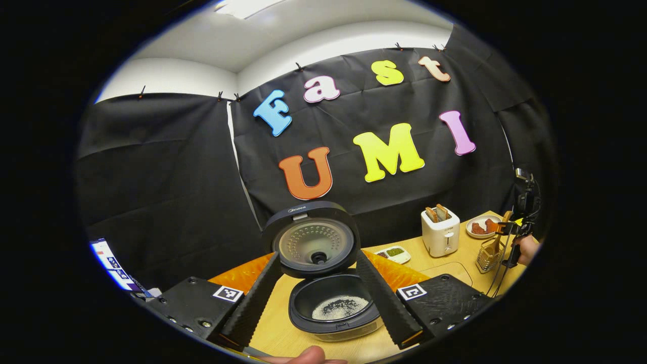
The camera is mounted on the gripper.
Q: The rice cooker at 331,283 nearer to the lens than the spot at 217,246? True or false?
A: true
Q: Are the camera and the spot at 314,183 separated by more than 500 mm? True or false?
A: true
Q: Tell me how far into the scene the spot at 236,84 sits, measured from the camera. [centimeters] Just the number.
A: 140.4
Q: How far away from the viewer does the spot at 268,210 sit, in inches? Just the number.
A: 38.5
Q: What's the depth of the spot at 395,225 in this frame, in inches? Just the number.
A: 29.6
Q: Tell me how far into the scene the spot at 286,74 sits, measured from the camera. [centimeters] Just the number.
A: 89.9
